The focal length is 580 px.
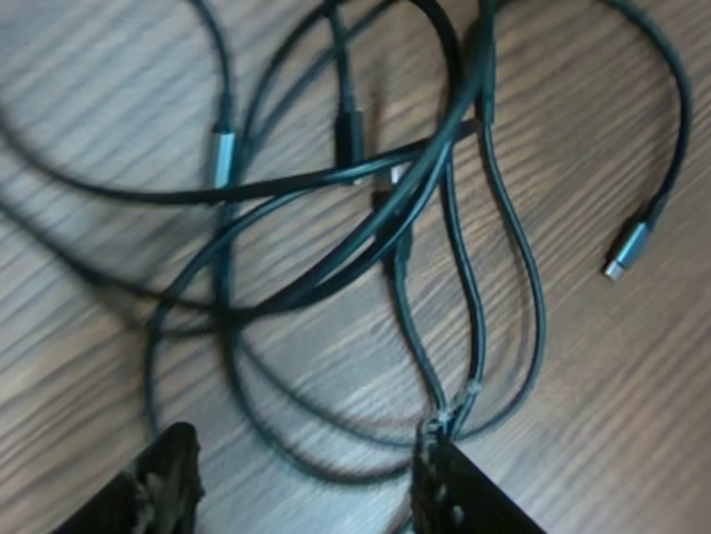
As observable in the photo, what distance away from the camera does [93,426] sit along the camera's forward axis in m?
0.210

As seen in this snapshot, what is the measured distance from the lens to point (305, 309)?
0.759ft

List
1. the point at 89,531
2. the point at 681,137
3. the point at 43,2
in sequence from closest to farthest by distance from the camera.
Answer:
1. the point at 89,531
2. the point at 43,2
3. the point at 681,137

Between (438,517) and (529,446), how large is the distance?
0.204 m

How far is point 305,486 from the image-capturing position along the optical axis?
0.236 metres

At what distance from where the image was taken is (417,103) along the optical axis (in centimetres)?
24.1

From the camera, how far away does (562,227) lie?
0.869 ft

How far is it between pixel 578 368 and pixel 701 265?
0.082 m

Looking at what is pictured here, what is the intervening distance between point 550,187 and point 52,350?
8.52 inches

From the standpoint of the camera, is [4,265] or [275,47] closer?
[4,265]

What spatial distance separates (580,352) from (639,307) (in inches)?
1.45

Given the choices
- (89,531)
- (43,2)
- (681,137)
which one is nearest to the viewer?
(89,531)

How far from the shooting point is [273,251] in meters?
0.226

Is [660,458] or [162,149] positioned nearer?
[162,149]

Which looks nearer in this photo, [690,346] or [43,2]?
[43,2]

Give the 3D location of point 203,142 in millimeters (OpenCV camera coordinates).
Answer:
(-59, -48, 216)

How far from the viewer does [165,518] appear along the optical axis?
0.243 feet

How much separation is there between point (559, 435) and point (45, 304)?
8.87 inches

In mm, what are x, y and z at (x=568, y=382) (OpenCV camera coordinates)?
(96, 52, 270)

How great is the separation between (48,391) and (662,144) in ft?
0.938

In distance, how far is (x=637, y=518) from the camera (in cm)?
28.6

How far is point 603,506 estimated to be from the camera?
0.918 ft

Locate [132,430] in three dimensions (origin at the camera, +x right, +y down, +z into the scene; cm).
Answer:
(-8.5, 6.2, 21.4)
